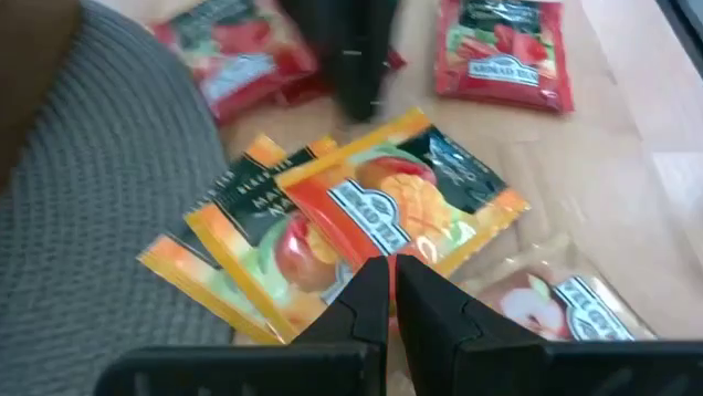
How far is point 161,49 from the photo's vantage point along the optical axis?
0.18 metres

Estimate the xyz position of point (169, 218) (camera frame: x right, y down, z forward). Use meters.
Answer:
(-0.070, 0.008, 0.138)

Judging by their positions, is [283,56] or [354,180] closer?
[354,180]

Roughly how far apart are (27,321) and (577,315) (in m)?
0.19

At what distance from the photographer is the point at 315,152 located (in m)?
0.15

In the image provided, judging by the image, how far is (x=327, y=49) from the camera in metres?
0.13

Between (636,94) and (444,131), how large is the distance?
0.10m

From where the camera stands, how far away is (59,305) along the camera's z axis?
12.2cm

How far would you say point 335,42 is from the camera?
0.13m

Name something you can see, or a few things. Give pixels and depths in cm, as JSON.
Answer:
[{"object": "top sachet", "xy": [408, 209], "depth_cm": 13.3}]

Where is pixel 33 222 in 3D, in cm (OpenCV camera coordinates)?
(-12.1, 0.9, 13.6)

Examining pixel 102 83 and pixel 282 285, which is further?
pixel 102 83

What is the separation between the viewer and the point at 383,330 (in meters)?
0.06

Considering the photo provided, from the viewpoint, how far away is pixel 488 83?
0.17 meters

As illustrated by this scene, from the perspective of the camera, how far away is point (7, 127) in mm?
144

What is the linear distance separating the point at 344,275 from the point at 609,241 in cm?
10.3

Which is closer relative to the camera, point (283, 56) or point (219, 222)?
point (219, 222)

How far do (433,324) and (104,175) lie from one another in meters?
0.14
